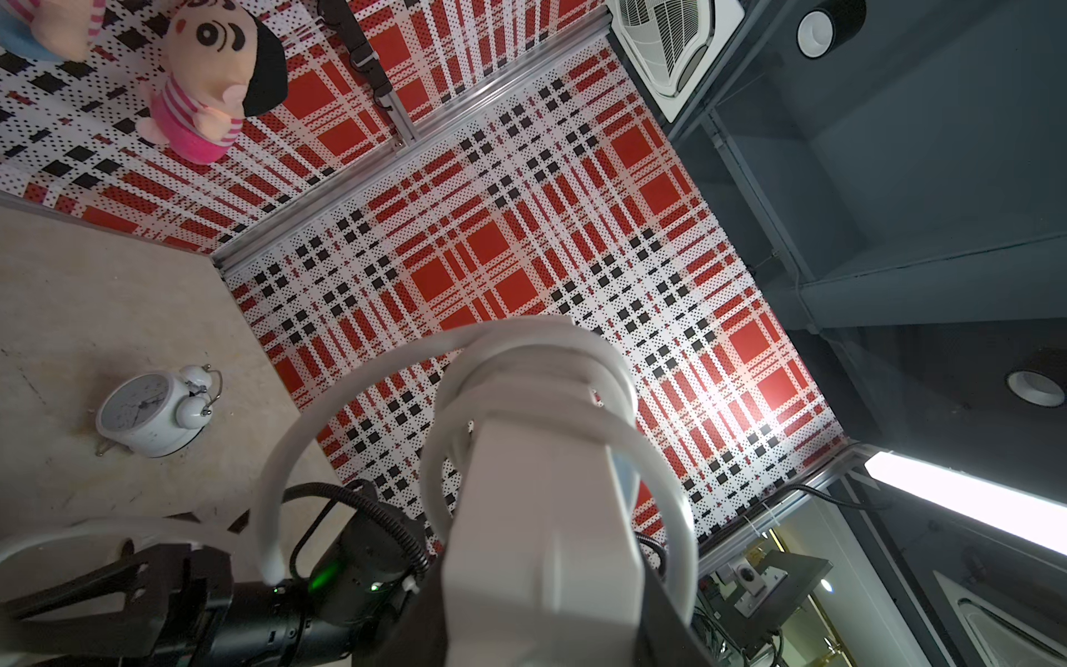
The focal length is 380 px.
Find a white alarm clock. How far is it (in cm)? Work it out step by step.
Location: (153, 413)
Opposite edges: (154, 371), (167, 454)
Span in the image = √((167 − 154)² + (454 − 371)²) = 84 px
True span ≈ 8.7 cm
Distance from the camera = focal length × true span / span in the image = 380 × 8.7 / 84 = 39.4 cm
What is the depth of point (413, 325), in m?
0.805
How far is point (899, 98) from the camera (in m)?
2.179
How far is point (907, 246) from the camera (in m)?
2.362
